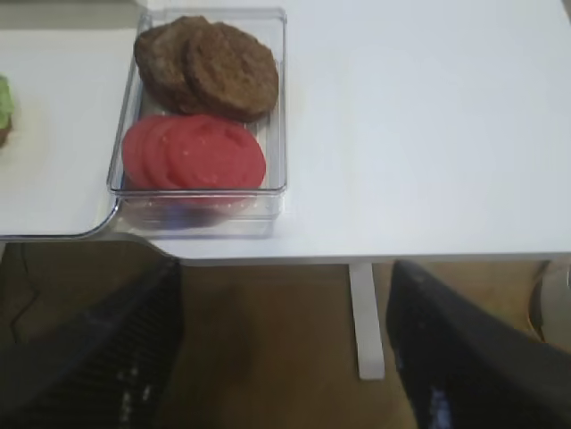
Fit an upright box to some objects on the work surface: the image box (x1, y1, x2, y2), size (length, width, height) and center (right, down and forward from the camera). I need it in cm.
1. clear plastic container: [107, 8, 287, 235], [19.8, 13.3, 5.2], [-6.7, -8.9, 38.0] cm

